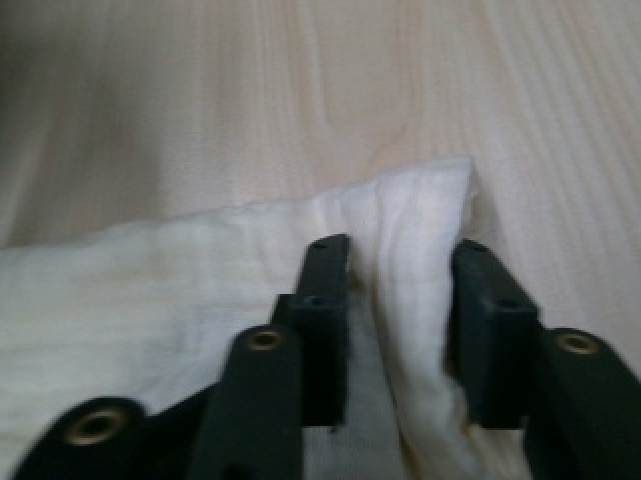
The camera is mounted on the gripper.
Find the distance between the spot at pixel (519, 219) and the camera. Answer: 11.6 cm
Can you tell how far the cloth at (131, 301) is from the camera? Answer: 10.6 cm
Seen from the camera, which is farther off, the spot at pixel (73, 79) or the spot at pixel (165, 193)? Answer: The spot at pixel (73, 79)
What's nearer the camera in this picture, the spot at pixel (383, 165) or the spot at pixel (267, 289)? Answer: The spot at pixel (267, 289)
How far off is the spot at pixel (573, 253) from whoever took this picture? Answer: 10.9 cm
